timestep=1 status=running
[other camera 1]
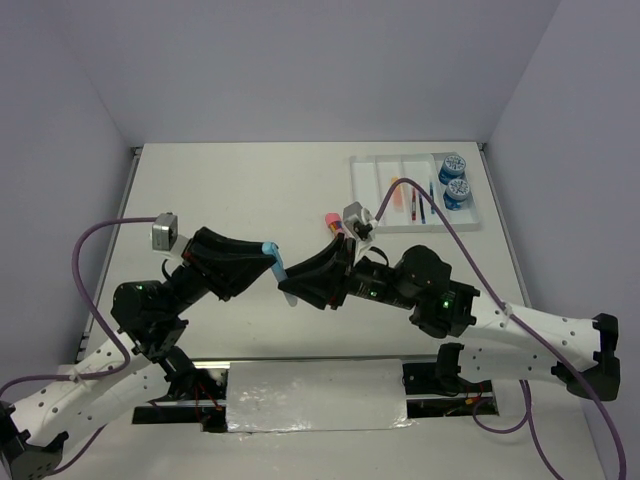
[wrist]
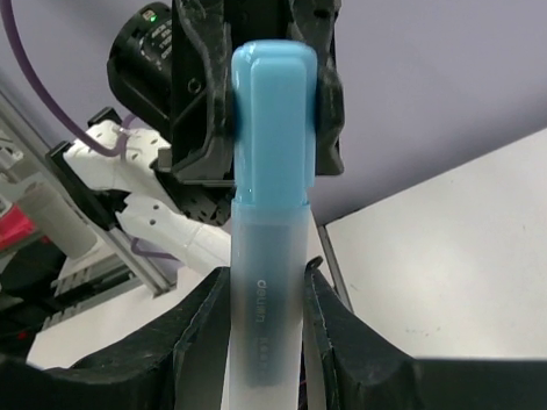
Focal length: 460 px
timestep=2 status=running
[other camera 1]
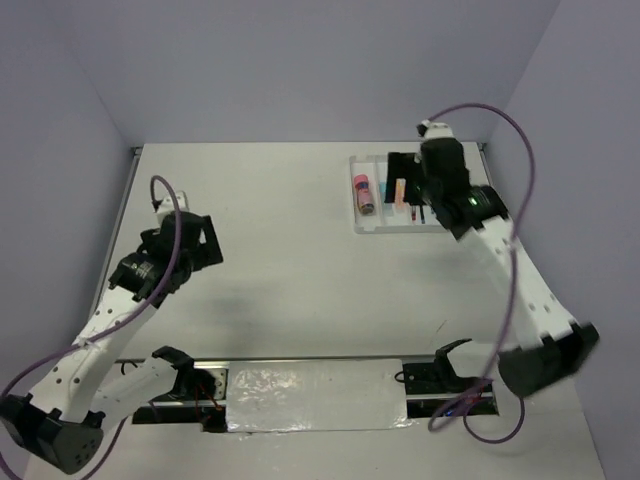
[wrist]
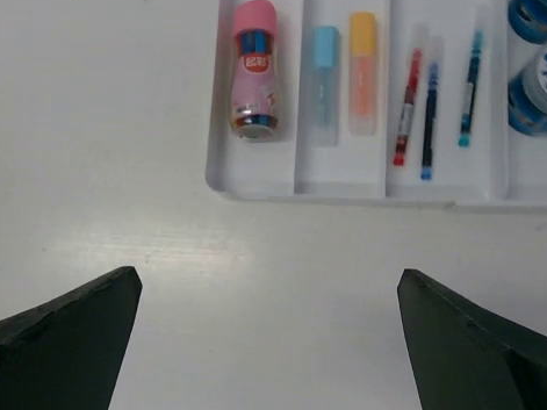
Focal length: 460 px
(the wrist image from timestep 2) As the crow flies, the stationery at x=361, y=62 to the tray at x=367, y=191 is 0.122 m.
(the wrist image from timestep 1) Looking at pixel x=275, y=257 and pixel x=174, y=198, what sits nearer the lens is pixel x=275, y=257.
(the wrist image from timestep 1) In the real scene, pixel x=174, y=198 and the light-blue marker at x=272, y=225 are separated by 0.251 m, point to point.
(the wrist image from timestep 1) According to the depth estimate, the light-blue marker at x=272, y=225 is 0.132 m from the camera.
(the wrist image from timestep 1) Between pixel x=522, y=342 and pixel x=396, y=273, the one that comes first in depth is pixel x=522, y=342.
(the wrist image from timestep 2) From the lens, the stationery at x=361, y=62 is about 0.430 m away.
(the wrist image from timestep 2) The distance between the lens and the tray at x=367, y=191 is 0.420 m.
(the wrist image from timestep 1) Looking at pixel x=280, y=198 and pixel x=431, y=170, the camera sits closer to pixel x=280, y=198.
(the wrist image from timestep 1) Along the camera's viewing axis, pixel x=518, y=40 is 0.673 m out.
